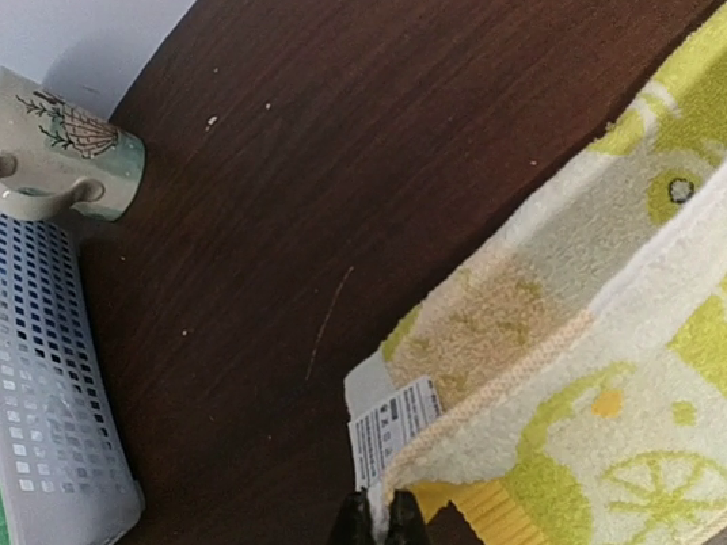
distance from pixel (x=354, y=255) to pixel (x=148, y=540) in centimetres? A rough figure will do.
=> 24 cm
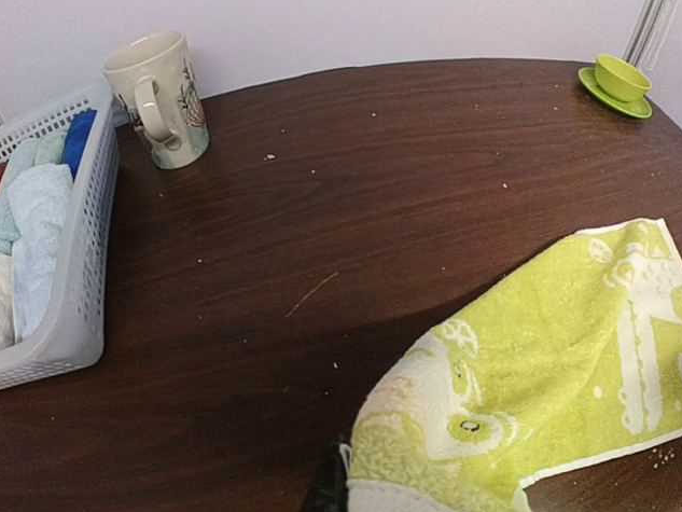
distance from pixel (x=406, y=334) to pixel (x=412, y=58) in centimetres? A rough figure will do.
=> 45 cm
